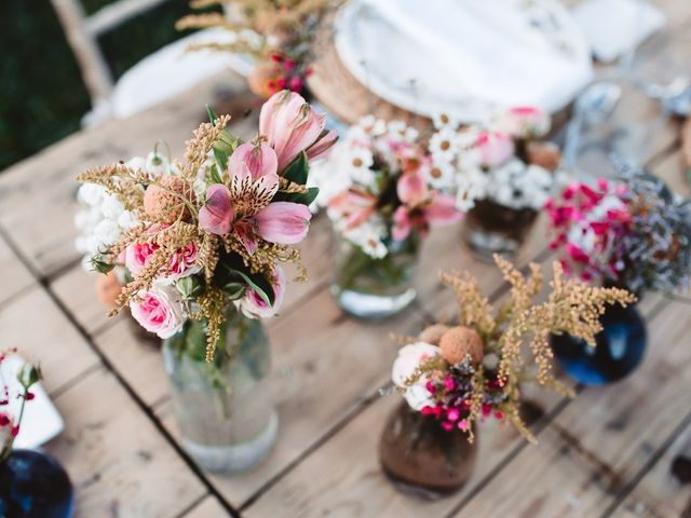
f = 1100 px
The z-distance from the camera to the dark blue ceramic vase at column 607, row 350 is 36.9 inches.
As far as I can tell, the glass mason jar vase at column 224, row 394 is 33.4 inches from the camera.
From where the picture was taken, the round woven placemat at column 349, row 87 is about 42.0 inches away.
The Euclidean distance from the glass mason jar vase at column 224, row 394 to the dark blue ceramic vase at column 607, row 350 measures 13.0 inches.
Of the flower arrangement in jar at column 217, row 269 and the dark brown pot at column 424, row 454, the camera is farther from the dark brown pot.
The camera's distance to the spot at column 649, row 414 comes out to 37.9 inches.
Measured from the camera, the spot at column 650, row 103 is 48.0 inches away.
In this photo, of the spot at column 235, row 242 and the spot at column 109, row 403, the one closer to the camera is the spot at column 235, row 242.
